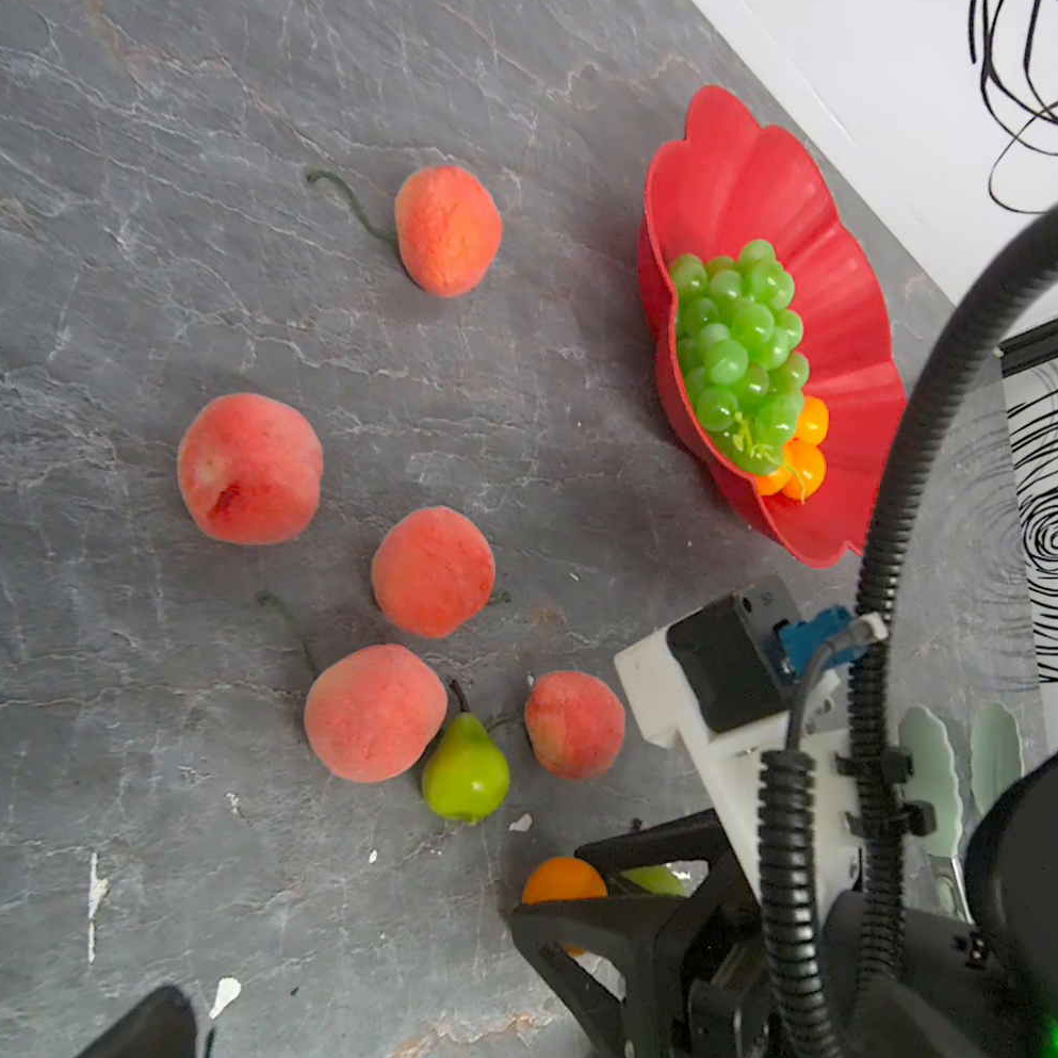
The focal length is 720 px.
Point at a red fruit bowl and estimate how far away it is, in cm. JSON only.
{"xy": [734, 183], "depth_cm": 42.2}
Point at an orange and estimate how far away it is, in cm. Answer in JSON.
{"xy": [806, 468], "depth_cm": 42.0}
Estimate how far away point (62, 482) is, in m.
0.204
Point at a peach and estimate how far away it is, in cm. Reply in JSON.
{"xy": [251, 458], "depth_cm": 20.2}
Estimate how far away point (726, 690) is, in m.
0.189
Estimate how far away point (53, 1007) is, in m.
0.183
